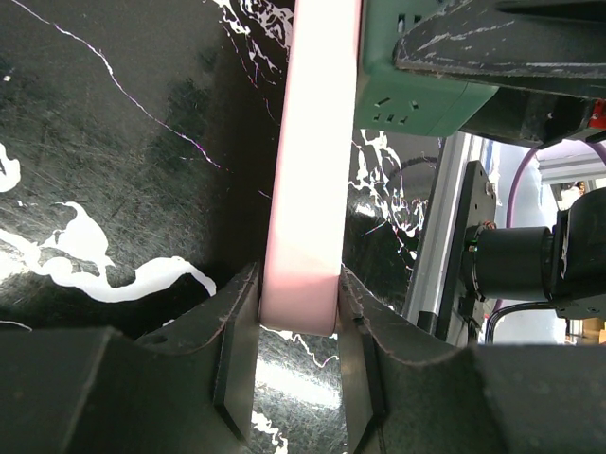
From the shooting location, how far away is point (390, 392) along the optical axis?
0.065m

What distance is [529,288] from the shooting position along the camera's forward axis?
28.6 centimetres

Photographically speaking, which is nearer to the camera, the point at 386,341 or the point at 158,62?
the point at 386,341

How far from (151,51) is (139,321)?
97 millimetres

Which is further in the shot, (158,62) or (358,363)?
(158,62)

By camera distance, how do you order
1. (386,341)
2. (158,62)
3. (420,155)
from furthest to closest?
(420,155) > (158,62) > (386,341)

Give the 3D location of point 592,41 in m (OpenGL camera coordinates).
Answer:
(0.091, 0.060, -0.115)

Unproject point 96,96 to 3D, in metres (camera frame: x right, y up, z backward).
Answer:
(-0.068, 0.043, -0.119)

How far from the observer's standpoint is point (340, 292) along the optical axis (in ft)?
0.418

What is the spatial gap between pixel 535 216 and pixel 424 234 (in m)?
0.359

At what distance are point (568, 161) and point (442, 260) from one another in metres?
0.430

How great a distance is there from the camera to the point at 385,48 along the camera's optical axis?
0.463ft

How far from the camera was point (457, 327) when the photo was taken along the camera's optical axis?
302 mm

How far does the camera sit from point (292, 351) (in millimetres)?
178

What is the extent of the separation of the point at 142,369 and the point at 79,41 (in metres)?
0.118

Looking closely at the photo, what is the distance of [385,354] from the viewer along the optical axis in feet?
0.221

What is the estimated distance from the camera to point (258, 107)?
0.169 meters

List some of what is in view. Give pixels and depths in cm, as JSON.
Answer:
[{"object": "socket", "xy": [417, 104], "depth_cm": 15.7}, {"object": "plug", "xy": [416, 77], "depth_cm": 14.2}]
